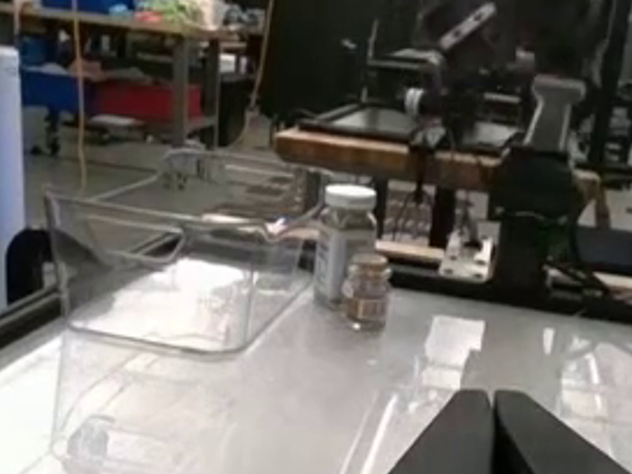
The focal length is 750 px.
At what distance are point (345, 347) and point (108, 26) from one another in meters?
4.000

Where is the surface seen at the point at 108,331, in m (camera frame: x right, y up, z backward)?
(-0.158, -0.074, -0.608)

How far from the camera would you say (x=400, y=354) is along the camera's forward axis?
598 millimetres

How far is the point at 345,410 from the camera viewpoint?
50.6 centimetres

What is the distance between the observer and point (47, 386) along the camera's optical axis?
20.28 inches

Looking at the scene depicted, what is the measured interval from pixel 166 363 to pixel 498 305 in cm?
33.3

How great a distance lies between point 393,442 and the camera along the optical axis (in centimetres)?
46.8

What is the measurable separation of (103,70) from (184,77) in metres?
0.468

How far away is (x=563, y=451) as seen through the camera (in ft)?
0.256

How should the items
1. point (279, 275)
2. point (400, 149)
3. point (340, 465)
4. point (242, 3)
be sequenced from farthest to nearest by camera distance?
point (242, 3) → point (400, 149) → point (279, 275) → point (340, 465)

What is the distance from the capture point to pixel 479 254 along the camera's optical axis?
2.700 ft

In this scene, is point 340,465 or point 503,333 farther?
point 503,333

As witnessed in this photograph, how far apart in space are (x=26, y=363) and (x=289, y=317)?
0.211 meters

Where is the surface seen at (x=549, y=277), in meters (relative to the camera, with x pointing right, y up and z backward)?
(0.235, -0.040, -0.733)

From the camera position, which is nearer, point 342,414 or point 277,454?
point 277,454

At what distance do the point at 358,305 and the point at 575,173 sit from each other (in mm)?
245

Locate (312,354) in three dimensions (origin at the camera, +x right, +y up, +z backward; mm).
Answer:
(-1, -92, -589)

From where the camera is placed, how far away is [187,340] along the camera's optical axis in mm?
596

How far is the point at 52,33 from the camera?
4.330 m

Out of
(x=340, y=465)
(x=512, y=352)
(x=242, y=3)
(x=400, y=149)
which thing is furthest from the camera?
(x=242, y=3)

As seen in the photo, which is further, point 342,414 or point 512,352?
point 512,352

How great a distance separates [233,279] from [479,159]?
1.135 metres

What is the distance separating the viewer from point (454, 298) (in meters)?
0.741
